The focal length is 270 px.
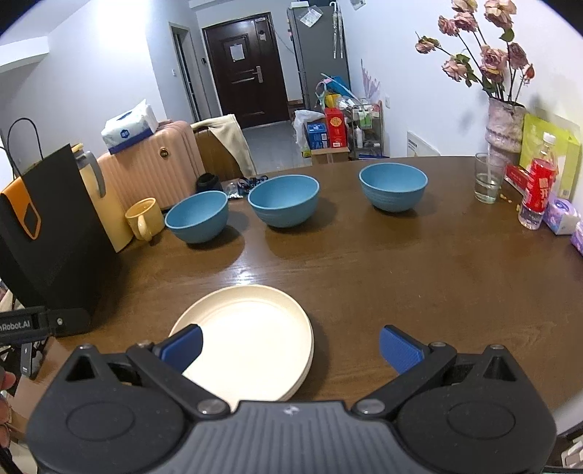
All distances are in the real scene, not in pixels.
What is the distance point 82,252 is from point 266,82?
192.31 inches

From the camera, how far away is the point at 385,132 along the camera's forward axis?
6.437 feet

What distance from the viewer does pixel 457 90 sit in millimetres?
833

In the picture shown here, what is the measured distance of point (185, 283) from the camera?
496 millimetres

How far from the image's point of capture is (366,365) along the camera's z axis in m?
0.32

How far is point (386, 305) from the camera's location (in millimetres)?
385

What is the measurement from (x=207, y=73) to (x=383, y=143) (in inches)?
142.06

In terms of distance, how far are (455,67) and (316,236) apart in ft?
2.06

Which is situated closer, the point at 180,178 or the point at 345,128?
the point at 180,178

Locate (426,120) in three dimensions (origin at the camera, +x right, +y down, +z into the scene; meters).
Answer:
(0.740, -0.785, 1.223)

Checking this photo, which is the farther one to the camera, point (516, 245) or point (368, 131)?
point (368, 131)

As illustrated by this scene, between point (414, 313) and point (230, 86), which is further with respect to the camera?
point (230, 86)

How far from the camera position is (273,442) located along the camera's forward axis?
4.5 cm

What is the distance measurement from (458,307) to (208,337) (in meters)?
0.38

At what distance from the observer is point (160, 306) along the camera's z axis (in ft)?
1.51

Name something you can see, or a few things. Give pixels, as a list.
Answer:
- glass (486, 178)
- red-labelled bottle (539, 186)

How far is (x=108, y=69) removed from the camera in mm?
1856

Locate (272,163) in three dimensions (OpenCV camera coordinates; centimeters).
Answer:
(-24.5, -115.8, 301.9)
